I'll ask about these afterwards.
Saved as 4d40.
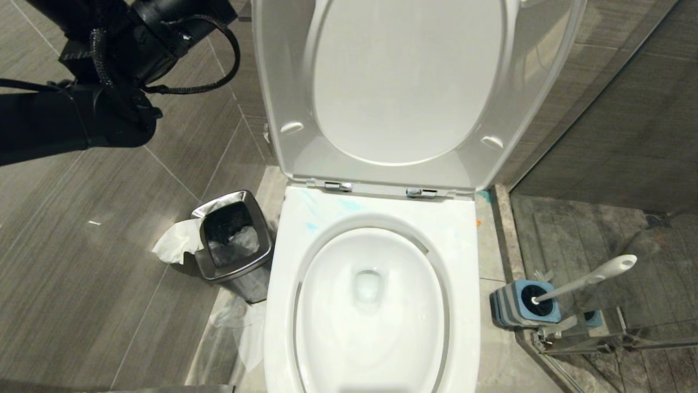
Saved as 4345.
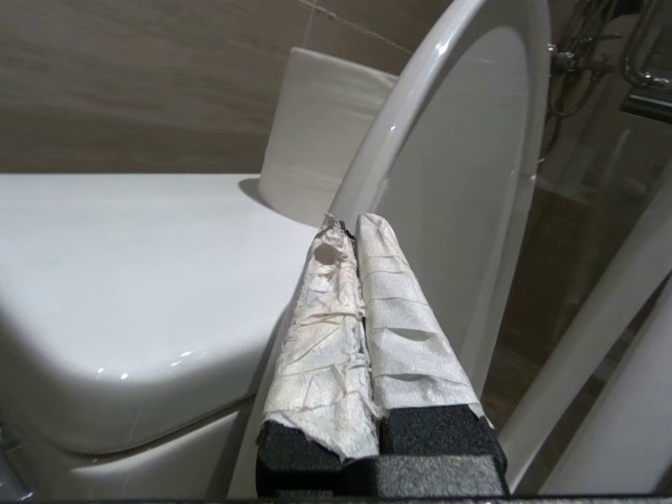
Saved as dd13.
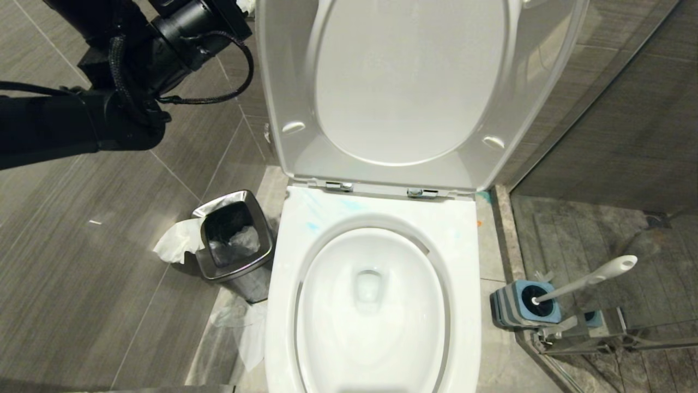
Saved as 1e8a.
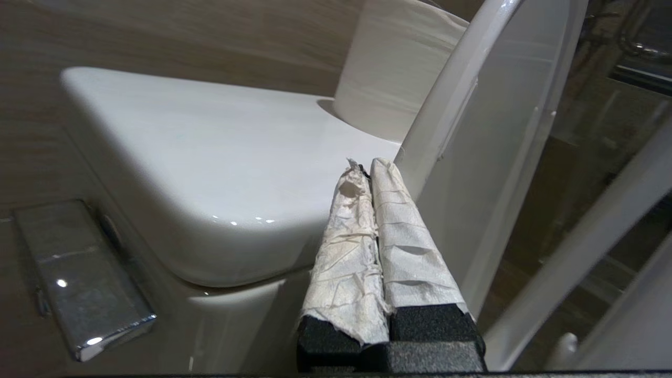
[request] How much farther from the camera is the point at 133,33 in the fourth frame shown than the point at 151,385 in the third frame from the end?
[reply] 167 millimetres
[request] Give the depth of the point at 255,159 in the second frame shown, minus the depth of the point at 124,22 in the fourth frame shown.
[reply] 219 millimetres
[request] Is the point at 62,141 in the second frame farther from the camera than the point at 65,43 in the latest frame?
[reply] Yes
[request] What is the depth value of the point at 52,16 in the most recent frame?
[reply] ~253 millimetres
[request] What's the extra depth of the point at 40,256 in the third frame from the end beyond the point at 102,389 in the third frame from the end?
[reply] ~48 millimetres
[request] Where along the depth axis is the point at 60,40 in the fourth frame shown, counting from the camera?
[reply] ~264 millimetres
